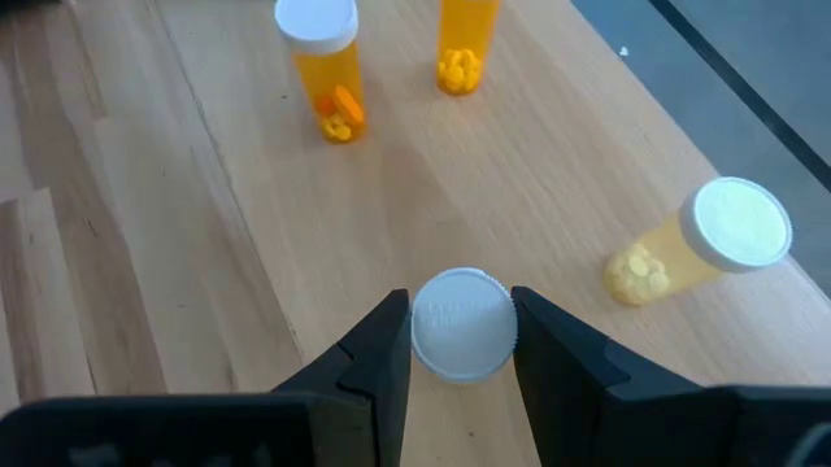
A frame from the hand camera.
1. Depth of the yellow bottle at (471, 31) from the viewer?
Around 16.9 centimeters
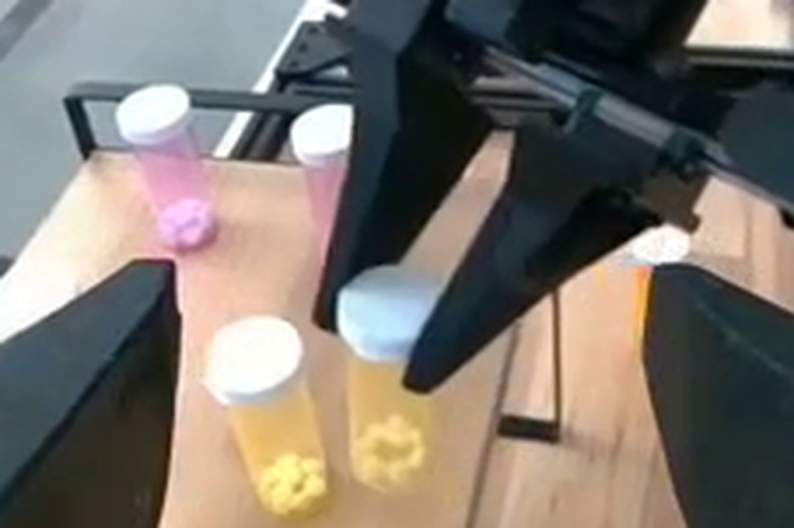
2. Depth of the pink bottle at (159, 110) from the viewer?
Around 40.4 centimeters
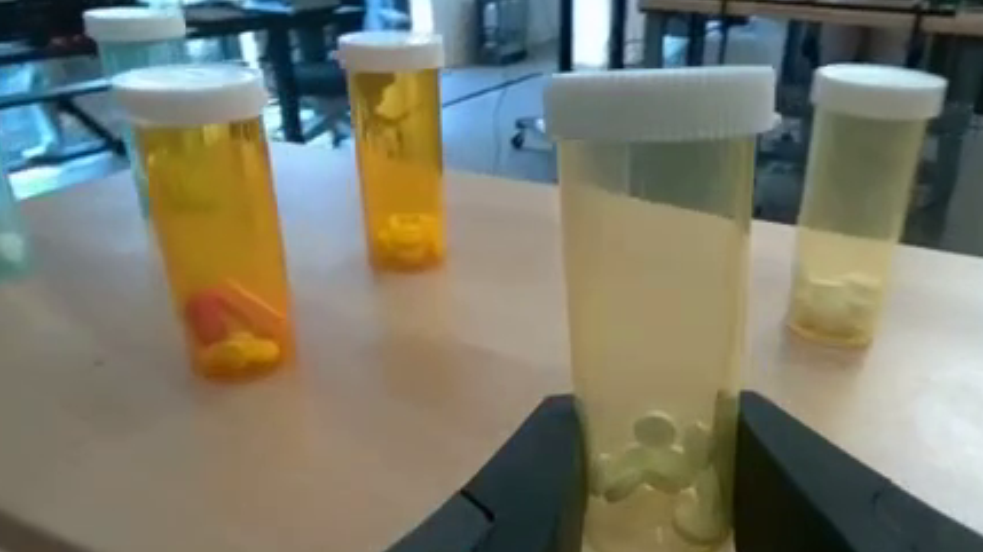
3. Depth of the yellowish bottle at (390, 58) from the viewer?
Around 18.2 centimeters
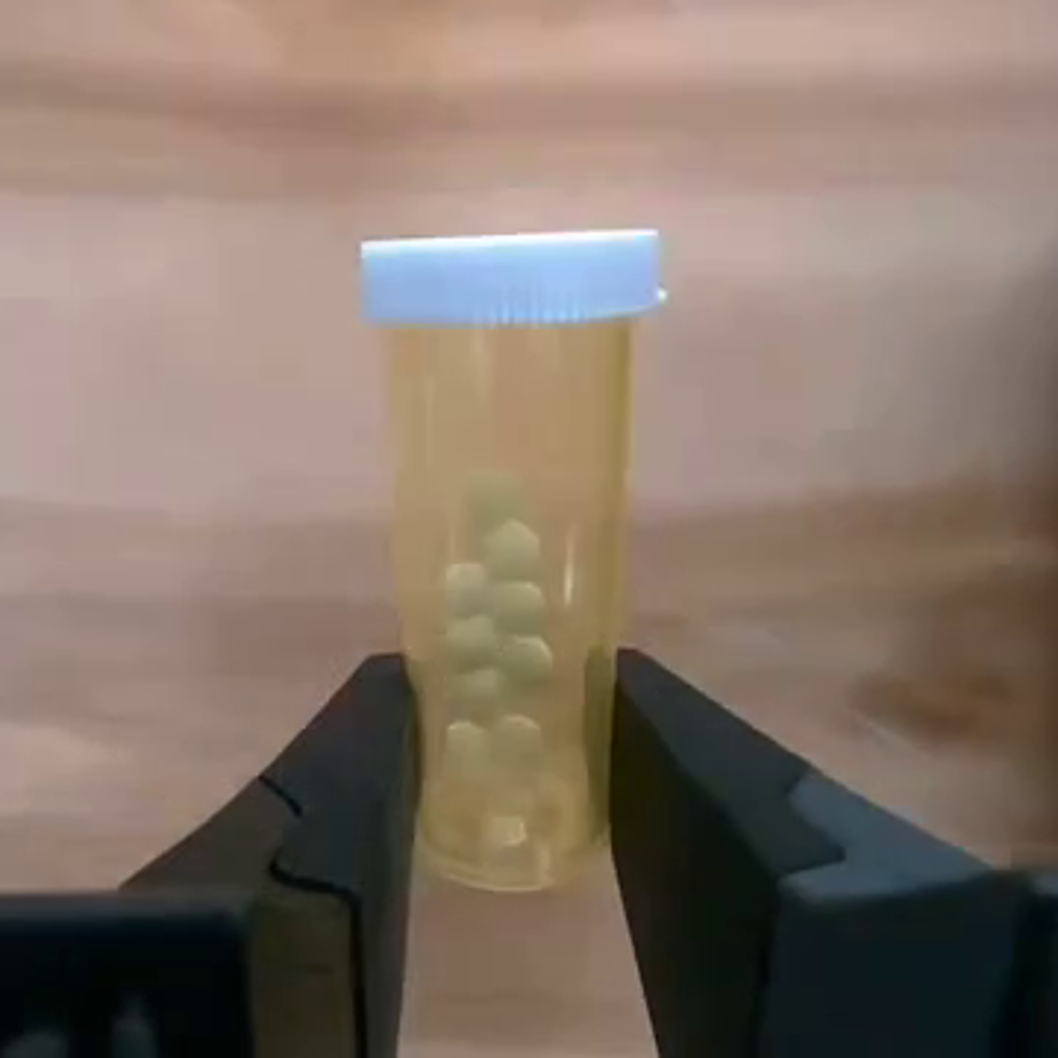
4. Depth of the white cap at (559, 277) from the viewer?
Around 8.3 centimeters
